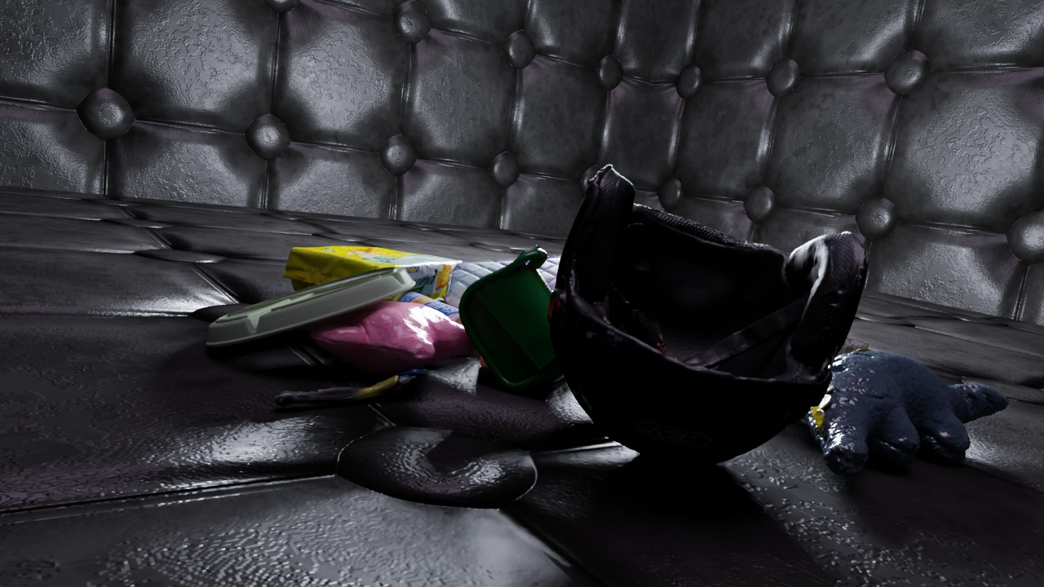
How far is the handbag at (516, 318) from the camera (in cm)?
79.2
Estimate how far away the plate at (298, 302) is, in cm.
81.8
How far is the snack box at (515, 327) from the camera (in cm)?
86.9
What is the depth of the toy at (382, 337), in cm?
80.2
